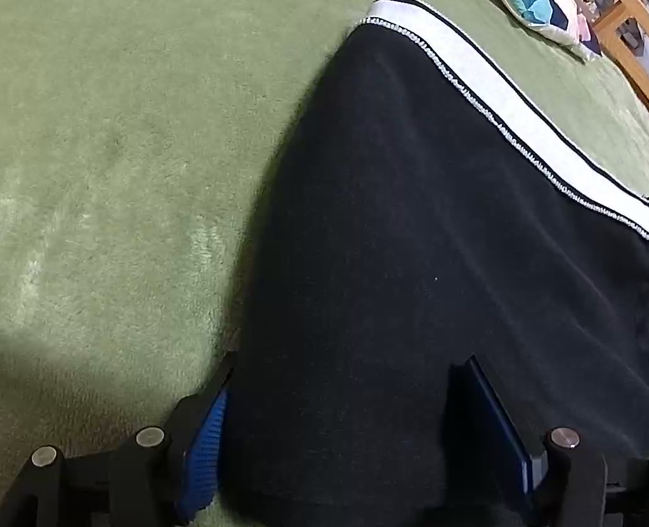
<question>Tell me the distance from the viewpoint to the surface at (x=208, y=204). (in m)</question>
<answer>In camera coordinates, the surface at (x=208, y=204) has a depth of 0.127 m.</answer>
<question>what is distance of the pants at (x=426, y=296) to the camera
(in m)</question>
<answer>The camera's distance to the pants at (x=426, y=296) comes out to 0.122 m.</answer>
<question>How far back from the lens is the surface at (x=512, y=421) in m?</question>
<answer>The surface at (x=512, y=421) is at a depth of 0.077 m.</answer>
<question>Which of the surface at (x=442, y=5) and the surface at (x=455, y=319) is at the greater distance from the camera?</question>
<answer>Between the surface at (x=442, y=5) and the surface at (x=455, y=319), the object deeper in the scene is the surface at (x=442, y=5).</answer>
